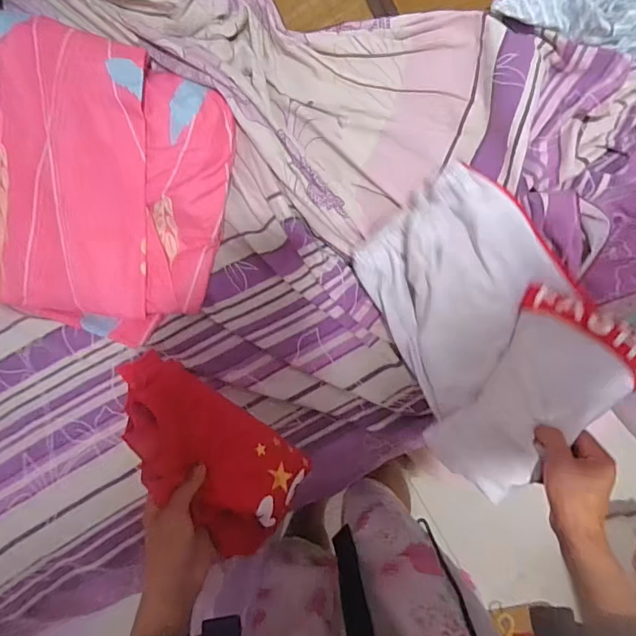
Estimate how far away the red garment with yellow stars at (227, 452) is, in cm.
49.9
